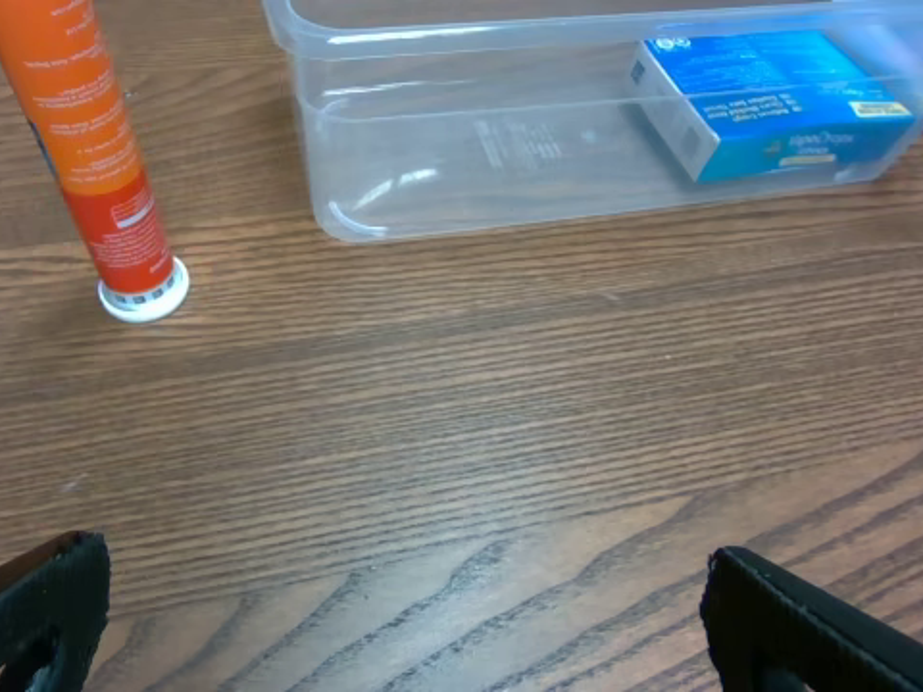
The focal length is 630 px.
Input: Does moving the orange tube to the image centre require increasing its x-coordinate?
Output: yes
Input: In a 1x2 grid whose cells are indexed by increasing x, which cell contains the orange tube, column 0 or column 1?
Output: column 0
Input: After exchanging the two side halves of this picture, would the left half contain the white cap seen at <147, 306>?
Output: no
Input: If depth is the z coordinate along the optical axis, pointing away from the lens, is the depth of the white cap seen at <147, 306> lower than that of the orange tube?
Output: no
